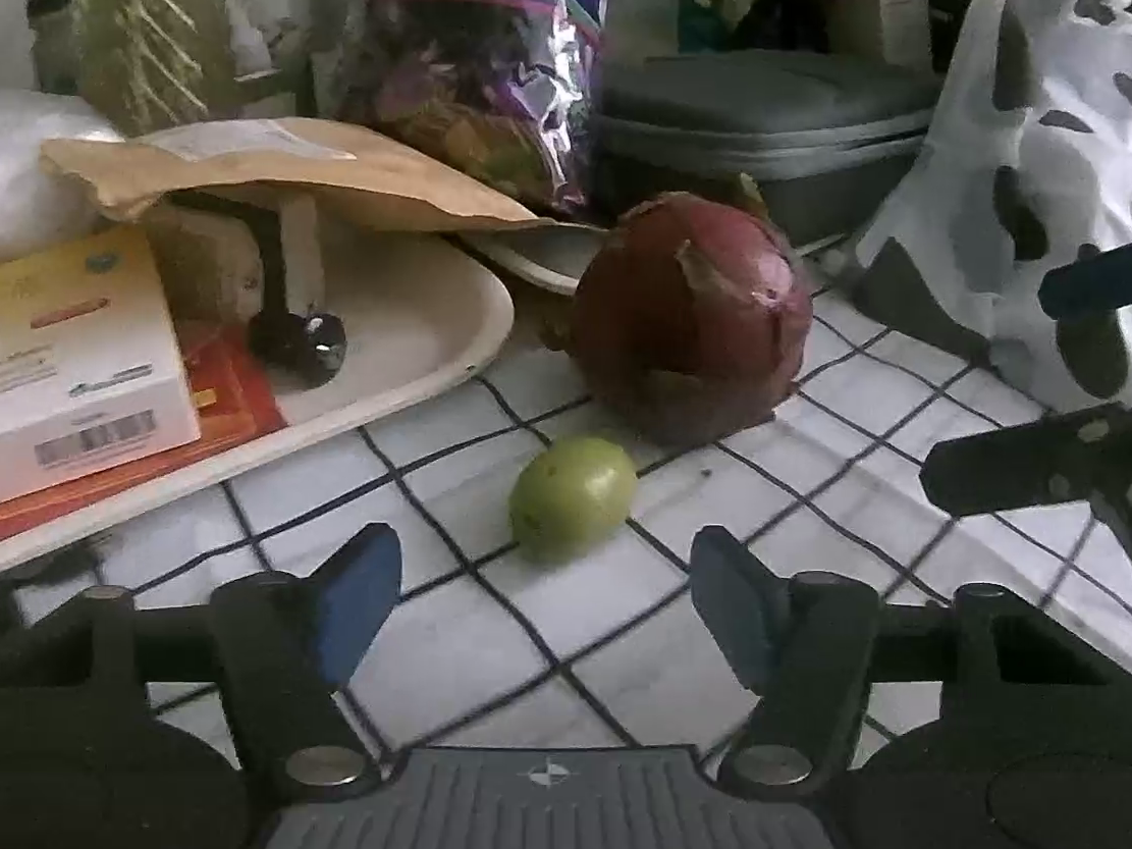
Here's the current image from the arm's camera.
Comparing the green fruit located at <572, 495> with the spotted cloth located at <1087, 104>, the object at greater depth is the spotted cloth.
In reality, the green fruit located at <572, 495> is 37 mm wide.
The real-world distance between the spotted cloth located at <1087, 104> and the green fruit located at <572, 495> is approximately 334 mm.
